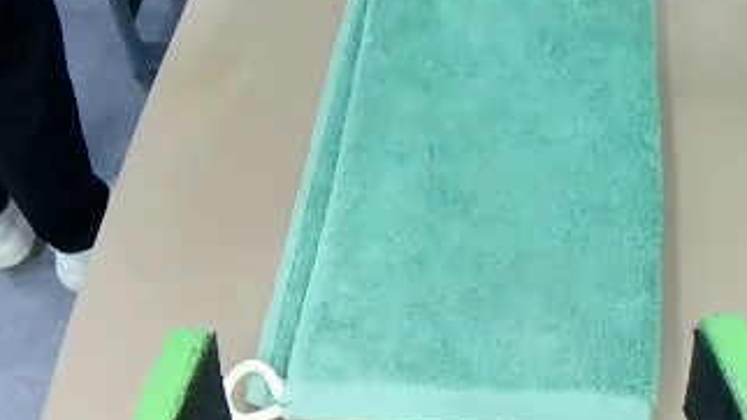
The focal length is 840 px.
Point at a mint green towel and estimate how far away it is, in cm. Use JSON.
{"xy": [472, 265], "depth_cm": 39.3}
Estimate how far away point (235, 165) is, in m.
0.44
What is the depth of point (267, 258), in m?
0.41
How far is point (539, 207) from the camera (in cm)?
40.8
